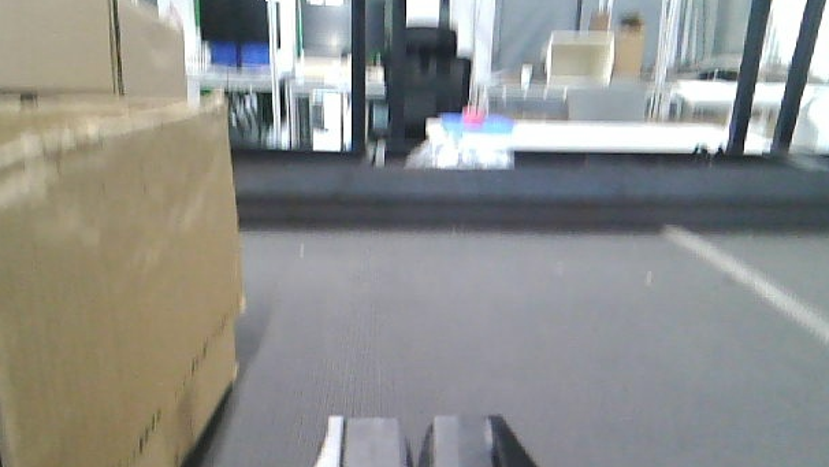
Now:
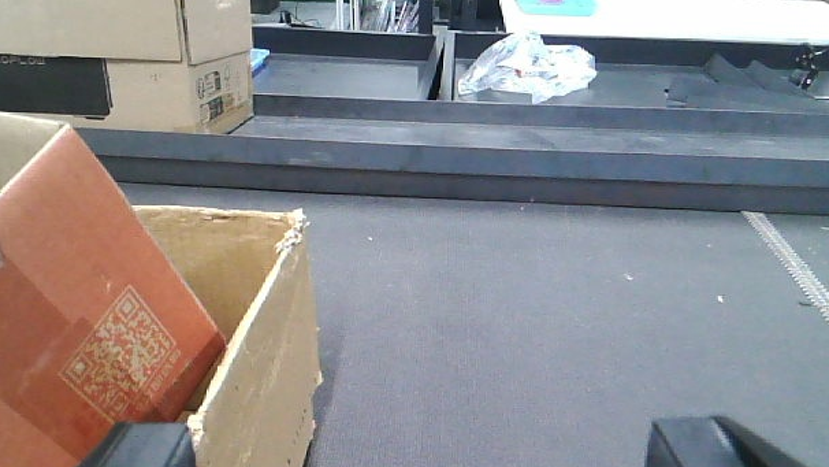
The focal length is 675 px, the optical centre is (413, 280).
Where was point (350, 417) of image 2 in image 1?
[277, 363]
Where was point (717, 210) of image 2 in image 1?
[639, 229]
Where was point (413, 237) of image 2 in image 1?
[347, 249]
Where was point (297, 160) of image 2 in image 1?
hidden
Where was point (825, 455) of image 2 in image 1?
[765, 369]
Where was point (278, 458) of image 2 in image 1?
[190, 328]
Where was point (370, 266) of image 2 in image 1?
[302, 267]
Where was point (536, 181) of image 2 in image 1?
[466, 206]
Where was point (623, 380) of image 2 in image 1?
[559, 329]
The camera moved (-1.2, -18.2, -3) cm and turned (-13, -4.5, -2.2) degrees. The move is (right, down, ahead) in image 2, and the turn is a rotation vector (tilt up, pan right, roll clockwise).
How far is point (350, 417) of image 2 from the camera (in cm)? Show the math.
Match in image 1: (277, 363)
Lens distortion: small
Without the rotation = (277, 363) rotated by (13, 4.5, 2.2) degrees = (332, 205)
Disparity in y = 205 - 417 = -212 px
Pixels from centre = 205 - 280 = -75 px
Depth = (focal length * move down - pixels from centre * move ahead) / disparity = (675 * (-18.2) - (-75) * (-3)) / (-212) = (-12285 - 225) / (-212) = -12510 / (-212) = 59.0 cm
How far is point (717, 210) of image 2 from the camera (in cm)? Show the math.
Match in image 1: (639, 229)
Lens distortion: small
Without the rotation = (639, 229) rotated by (13, 4.5, 2.2) degrees = (716, 76)
Disparity in y = 76 - 210 = -134 px
Pixels from centre = 76 - 280 = -204 px
Depth = (focal length * move down - pixels from centre * move ahead) / disparity = (675 * (-18.2) - (-204) * (-3)) / (-134) = (-12285 - 612) / (-134) = -12897 / (-134) = 96.2 cm
